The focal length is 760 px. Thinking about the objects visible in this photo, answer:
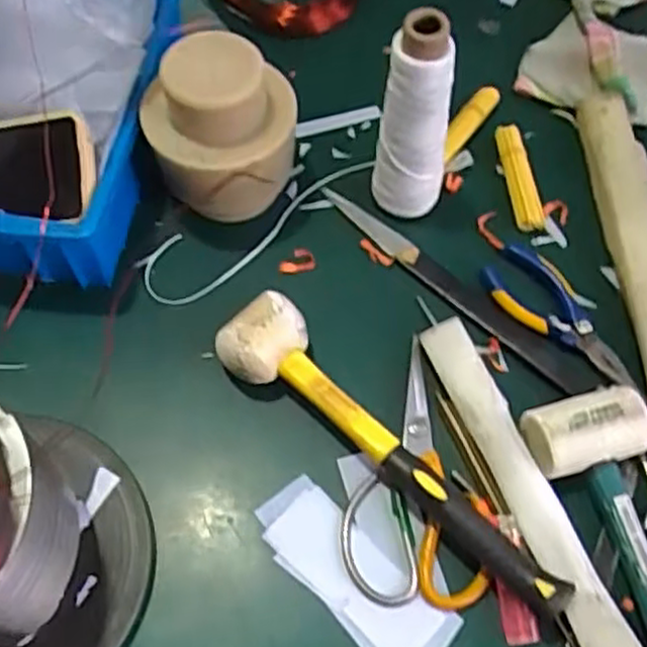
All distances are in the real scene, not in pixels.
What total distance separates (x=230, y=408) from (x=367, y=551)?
14.4 centimetres

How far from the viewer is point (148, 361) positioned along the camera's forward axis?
571 millimetres

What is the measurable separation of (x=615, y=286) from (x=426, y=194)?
168 mm

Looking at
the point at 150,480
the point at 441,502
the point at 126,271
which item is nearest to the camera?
the point at 441,502

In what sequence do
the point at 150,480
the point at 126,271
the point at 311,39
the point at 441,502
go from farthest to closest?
1. the point at 311,39
2. the point at 126,271
3. the point at 150,480
4. the point at 441,502

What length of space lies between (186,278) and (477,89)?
315 mm

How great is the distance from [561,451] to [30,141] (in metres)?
0.430

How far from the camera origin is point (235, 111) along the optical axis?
1.720 ft

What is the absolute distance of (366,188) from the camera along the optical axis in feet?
2.112

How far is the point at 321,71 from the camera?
2.531ft

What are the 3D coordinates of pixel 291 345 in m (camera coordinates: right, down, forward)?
(-0.022, 0.015, 0.535)

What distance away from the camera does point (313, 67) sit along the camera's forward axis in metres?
0.767

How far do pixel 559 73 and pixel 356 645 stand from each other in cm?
52.0

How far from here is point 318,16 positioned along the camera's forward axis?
0.730m

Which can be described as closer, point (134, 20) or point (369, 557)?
point (369, 557)

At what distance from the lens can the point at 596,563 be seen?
0.493m

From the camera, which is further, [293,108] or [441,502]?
[293,108]

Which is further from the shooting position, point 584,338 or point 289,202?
point 289,202

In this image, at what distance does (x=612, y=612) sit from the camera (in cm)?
44.9

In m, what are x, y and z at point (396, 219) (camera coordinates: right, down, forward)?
(0.059, -0.084, 0.614)

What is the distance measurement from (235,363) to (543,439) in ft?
0.700

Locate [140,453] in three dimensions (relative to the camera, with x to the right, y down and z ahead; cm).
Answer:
(-13.0, 9.2, 53.8)

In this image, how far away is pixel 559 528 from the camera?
465 millimetres
